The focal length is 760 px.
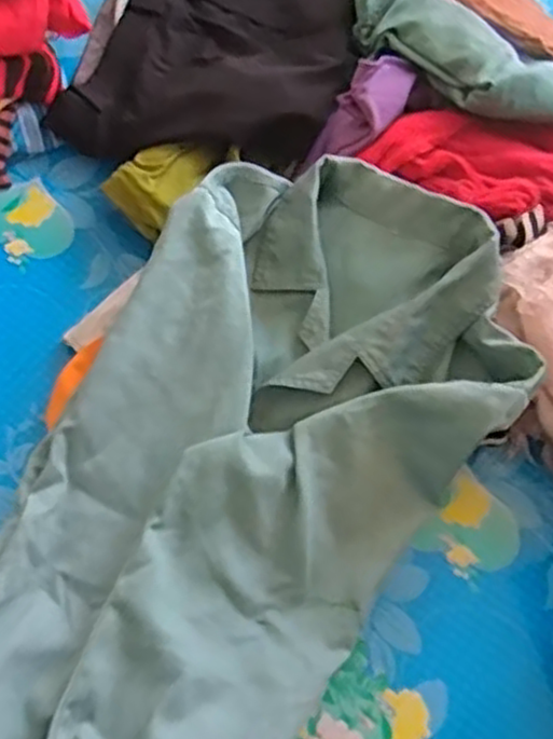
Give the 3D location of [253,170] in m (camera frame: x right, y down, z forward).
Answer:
(-0.022, -0.182, 0.702)

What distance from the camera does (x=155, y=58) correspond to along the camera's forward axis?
0.806 meters

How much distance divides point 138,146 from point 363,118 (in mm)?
219

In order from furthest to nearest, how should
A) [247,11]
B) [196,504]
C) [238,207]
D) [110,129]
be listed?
[247,11] → [110,129] → [238,207] → [196,504]

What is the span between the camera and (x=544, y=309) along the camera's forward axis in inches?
26.27

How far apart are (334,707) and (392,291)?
0.351 meters

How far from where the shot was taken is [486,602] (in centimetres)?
67.5

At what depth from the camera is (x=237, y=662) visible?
579 mm

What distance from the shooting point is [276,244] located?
70.6 cm

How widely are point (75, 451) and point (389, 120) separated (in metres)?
0.419

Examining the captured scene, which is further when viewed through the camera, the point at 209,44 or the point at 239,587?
the point at 209,44

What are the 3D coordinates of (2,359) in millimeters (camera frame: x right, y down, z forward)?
(-260, -9, 699)

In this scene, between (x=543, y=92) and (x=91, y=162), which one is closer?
(x=543, y=92)

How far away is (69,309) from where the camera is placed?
2.383 ft

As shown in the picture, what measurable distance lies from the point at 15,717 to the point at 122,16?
2.343 ft

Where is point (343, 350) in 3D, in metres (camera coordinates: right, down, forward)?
(0.055, -0.016, 0.652)

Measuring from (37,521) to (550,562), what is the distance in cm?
44.7

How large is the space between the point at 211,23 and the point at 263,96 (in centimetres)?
15.0

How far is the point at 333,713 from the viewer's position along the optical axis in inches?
24.54

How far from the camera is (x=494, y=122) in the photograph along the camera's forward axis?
29.13 inches

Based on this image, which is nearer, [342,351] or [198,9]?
[342,351]

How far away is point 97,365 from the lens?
62.4 centimetres

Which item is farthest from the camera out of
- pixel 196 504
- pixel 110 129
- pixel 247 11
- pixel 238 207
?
pixel 247 11
